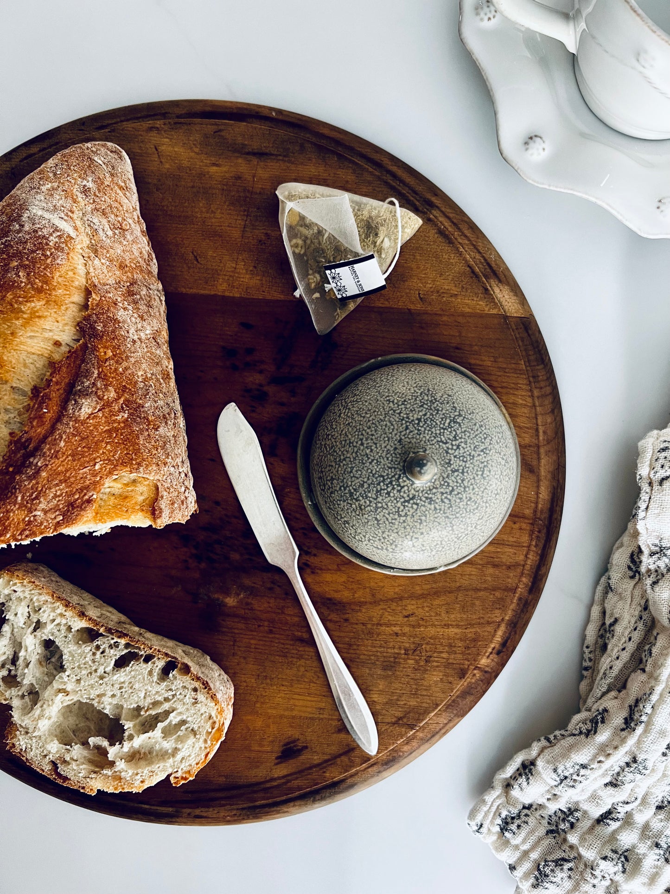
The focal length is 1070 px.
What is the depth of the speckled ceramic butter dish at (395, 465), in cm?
40.7
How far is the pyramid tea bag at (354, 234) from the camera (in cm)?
45.4
